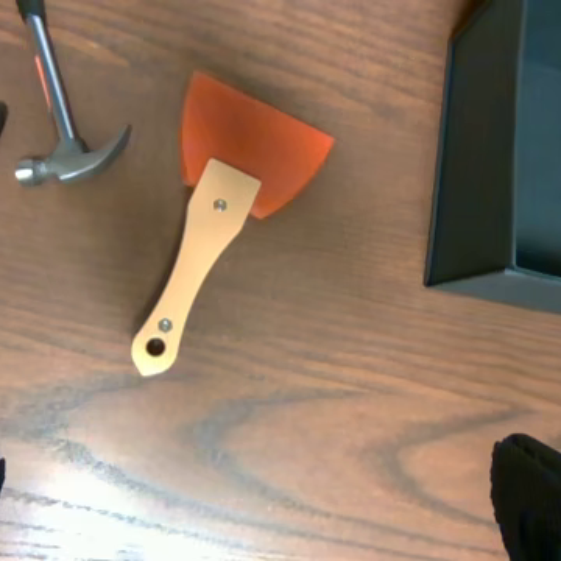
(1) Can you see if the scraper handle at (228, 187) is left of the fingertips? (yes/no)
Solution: yes
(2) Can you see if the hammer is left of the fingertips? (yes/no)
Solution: yes
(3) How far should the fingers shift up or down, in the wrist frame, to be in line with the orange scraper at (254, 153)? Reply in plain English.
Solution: I'd say 0.7 centimeters up.
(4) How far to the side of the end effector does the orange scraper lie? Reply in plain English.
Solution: That's 0.5 centimeters to the right.
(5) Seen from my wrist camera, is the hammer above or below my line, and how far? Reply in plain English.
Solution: Nudge it 0.6 centimeters up.
